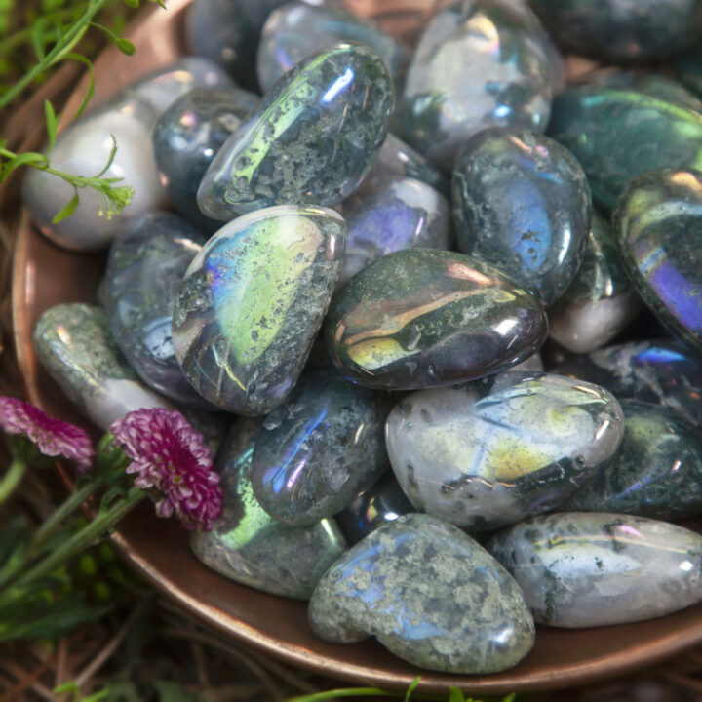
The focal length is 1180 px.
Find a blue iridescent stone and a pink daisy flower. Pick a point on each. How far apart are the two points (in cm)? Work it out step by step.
Blue iridescent stone: pixel (305, 136), depth ≈ 14.7 cm
Pink daisy flower: pixel (171, 465), depth ≈ 13.9 cm
Gap in the image plane ≈ 4.3 cm
Depth gap = 14.7 - 13.9 = 0.8 cm
Total distance = √(gap in the image plane² + depth gap²) = √(4.3² + 0.8²) = 4.4 cm
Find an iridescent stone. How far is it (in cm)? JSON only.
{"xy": [501, 447], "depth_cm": 14.0}
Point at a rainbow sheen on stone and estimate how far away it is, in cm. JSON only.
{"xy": [256, 304], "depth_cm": 13.9}
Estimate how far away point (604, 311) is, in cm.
15.4
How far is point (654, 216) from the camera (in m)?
0.146
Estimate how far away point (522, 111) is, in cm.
16.4
